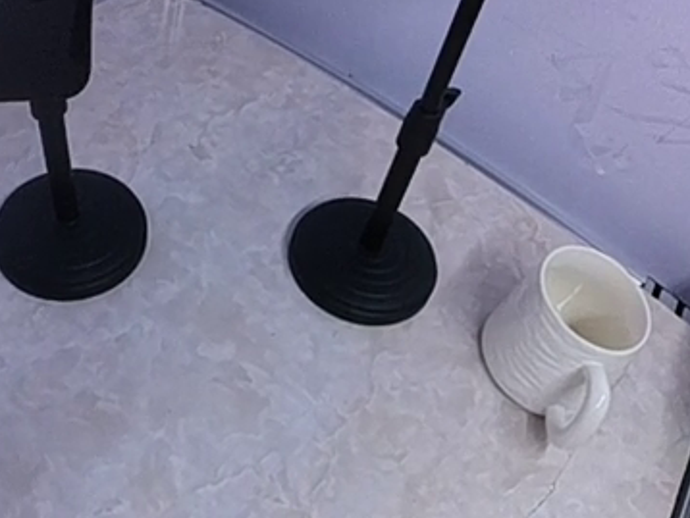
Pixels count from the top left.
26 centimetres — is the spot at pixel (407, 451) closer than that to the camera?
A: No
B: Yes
A
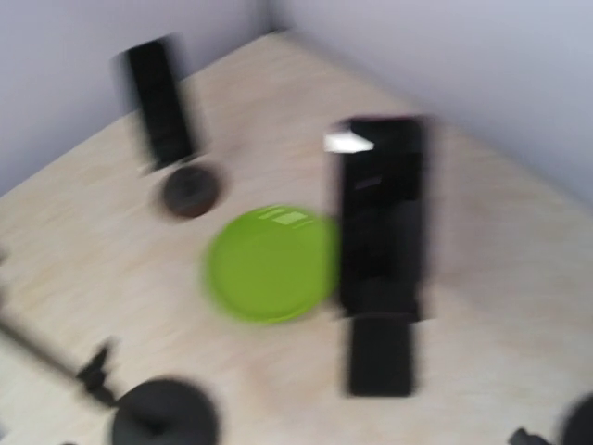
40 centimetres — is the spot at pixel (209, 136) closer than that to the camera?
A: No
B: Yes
A
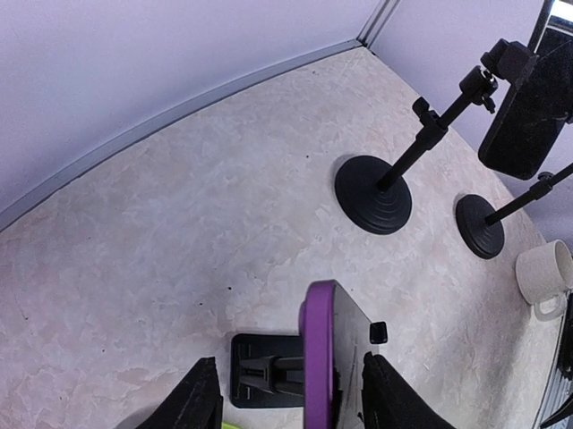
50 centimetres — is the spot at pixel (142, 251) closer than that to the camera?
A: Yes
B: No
A
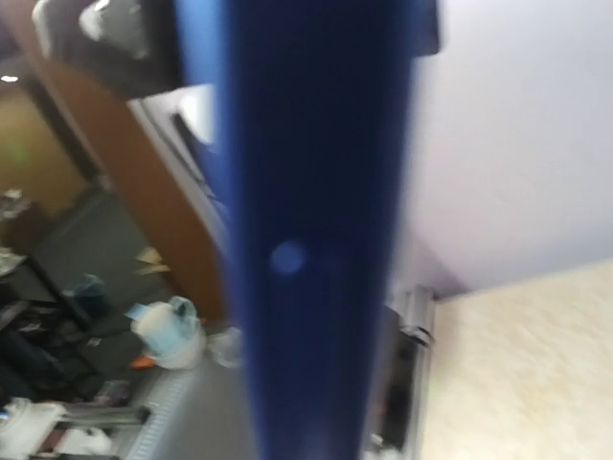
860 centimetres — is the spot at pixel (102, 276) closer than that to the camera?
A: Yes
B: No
A
